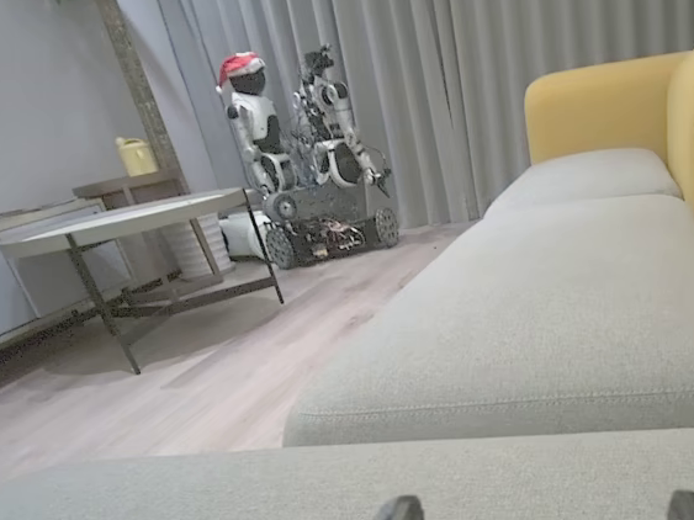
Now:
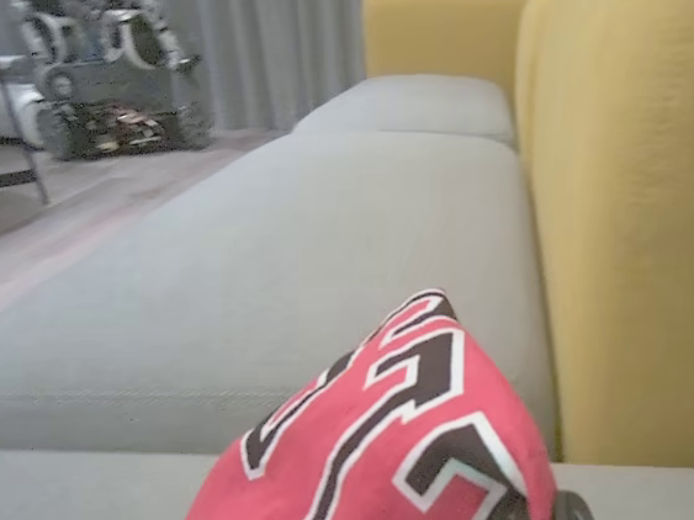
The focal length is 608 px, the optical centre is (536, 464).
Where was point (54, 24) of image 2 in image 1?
[275, 160]
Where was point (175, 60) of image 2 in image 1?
[371, 176]
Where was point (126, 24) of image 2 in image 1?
[332, 151]
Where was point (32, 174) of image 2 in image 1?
[272, 279]
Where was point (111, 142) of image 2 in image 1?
[323, 249]
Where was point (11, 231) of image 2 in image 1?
[260, 325]
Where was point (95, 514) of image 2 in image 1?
[478, 463]
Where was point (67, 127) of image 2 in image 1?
[289, 241]
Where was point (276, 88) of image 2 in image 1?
[450, 187]
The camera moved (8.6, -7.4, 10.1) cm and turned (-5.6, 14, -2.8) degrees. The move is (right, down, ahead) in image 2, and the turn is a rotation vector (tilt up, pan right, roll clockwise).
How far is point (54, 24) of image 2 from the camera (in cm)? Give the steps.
In image 1: (275, 160)
Lens distortion: too large to triangulate
Depth by eye ≈ 260.4 cm
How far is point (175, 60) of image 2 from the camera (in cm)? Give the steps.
In image 1: (371, 176)
Lens distortion: too large to triangulate
Depth by eye ≈ 265.3 cm
